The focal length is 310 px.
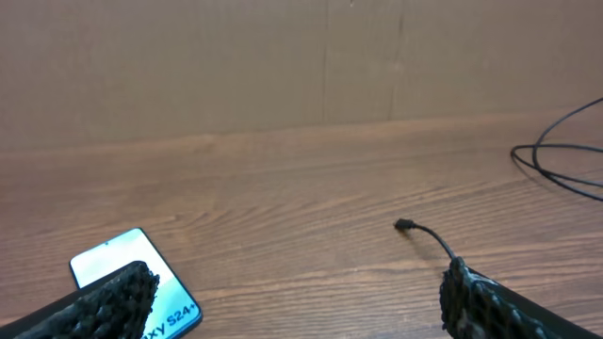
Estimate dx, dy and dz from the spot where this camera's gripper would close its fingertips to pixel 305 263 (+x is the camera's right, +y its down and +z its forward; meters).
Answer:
(0.004, 0.064, 0.226)

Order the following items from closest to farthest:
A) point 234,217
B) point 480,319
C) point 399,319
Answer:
point 480,319, point 399,319, point 234,217

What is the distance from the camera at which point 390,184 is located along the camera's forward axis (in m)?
0.446

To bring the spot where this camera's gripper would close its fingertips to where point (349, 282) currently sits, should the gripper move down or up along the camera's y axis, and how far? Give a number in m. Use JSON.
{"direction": "down", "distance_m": 0.076}

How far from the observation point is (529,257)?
1.055 ft

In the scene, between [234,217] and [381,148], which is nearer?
[234,217]

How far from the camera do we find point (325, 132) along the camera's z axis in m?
0.606

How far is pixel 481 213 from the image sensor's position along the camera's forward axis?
38.5 cm

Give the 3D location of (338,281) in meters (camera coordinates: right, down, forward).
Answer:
(0.036, 0.109, 0.301)

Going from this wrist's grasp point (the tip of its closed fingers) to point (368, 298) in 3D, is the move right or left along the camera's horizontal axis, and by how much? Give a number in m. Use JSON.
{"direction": "right", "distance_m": 0.063}

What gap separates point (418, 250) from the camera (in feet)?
1.095

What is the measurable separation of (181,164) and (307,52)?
30.2 centimetres

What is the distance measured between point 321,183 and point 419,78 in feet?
1.127

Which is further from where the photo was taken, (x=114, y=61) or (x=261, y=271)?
(x=114, y=61)

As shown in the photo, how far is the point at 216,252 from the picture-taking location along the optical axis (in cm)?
33.7

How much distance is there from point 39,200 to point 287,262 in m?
0.377

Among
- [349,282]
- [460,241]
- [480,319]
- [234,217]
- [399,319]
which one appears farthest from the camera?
[234,217]

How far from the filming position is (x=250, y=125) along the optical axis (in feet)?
2.025

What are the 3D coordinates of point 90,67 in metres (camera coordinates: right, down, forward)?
(-0.363, -0.177, 0.521)

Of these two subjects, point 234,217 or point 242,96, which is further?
point 242,96

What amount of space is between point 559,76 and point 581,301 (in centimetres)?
60.7

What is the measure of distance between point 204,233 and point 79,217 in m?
0.177

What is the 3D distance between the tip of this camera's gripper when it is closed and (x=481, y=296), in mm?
50

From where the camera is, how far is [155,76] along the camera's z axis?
1.787ft

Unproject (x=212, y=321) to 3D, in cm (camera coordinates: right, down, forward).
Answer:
(-7.9, 13.3, 26.7)

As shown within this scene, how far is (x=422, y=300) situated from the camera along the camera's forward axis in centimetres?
28.0

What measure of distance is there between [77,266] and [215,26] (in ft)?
1.355
